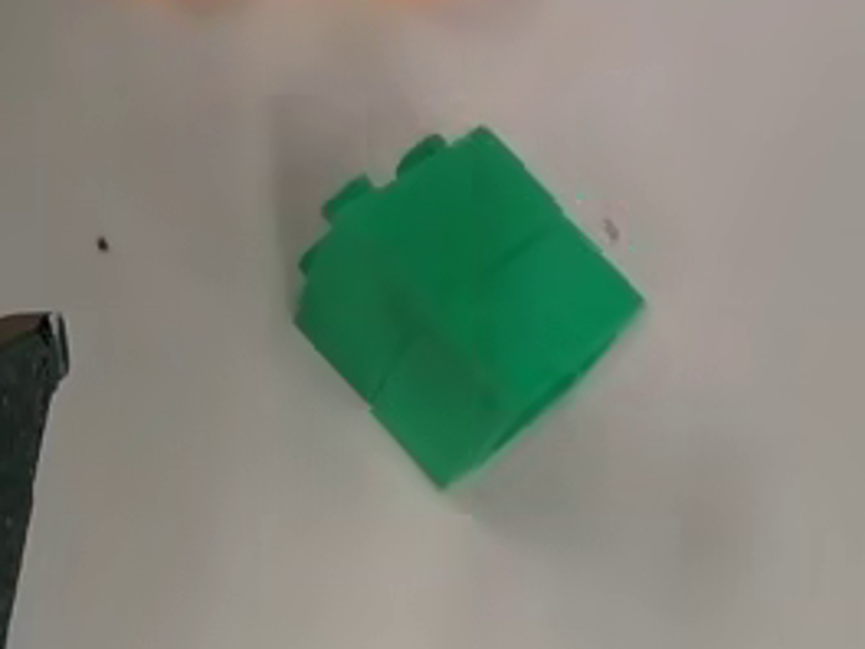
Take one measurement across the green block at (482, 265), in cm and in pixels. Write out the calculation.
Real size ≈ 4.5 cm
Endpoints: (352, 382), (554, 201)
Size in pixels = √((554 − 352)² + (382 − 201)²) = 271 px
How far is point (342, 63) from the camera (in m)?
0.25
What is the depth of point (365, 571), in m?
0.20
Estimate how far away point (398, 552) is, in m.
0.21
